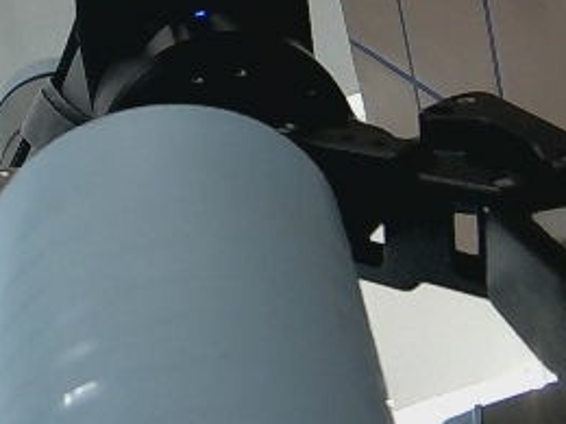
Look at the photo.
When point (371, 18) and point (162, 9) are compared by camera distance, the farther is point (371, 18).
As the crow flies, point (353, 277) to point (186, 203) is 3.4 centimeters.
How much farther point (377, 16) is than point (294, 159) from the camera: 116.7 centimeters.
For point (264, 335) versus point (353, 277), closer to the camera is point (264, 335).
